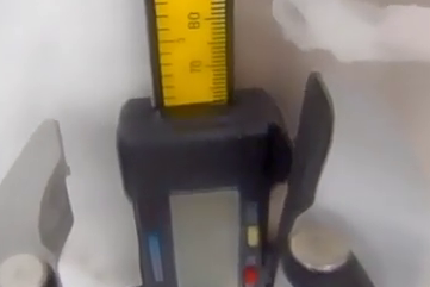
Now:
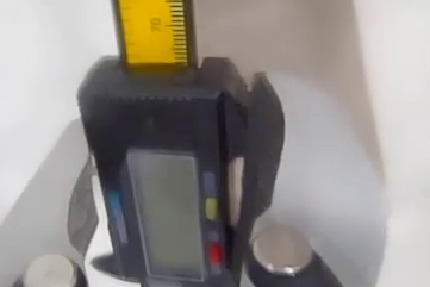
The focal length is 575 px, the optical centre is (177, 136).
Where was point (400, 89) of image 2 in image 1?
out of view
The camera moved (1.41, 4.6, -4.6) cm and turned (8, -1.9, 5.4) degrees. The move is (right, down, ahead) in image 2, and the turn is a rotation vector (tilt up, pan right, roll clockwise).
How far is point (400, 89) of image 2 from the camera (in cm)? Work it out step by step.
Same point in image 1: out of view, so can't triangulate
Estimated depth ≈ 18.6 cm
